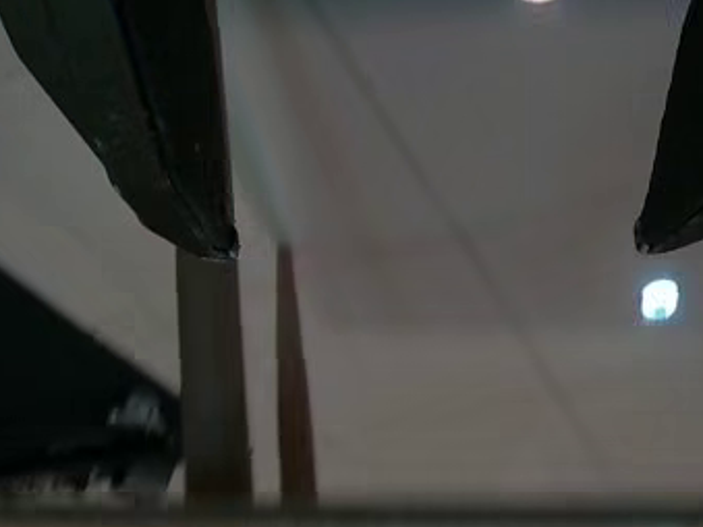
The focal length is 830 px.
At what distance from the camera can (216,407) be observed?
0.490m

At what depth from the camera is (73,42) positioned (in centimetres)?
7.1

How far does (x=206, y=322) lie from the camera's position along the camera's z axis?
0.527 meters

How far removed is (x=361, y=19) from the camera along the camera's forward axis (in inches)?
36.13

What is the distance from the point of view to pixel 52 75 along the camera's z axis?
0.249 feet
